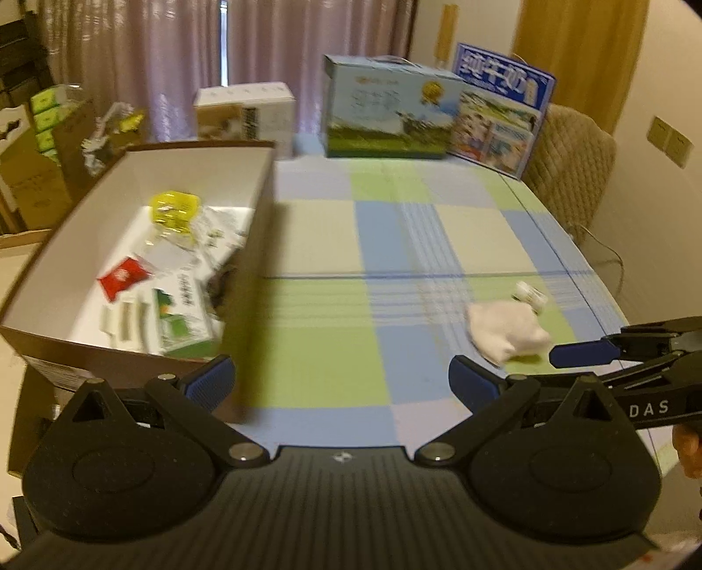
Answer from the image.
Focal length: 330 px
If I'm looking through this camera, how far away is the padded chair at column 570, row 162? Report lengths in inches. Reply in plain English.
Roughly 30.2 inches.

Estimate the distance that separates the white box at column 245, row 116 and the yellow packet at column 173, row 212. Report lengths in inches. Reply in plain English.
Close to 9.0 inches.

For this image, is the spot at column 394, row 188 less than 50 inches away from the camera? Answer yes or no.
Yes.

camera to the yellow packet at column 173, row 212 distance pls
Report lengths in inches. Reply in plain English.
Depth: 16.9 inches.

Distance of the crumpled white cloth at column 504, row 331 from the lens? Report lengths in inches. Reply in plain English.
Roughly 13.3 inches.

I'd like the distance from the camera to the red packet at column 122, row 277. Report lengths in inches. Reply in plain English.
The camera is 13.5 inches from the red packet at column 122, row 277.

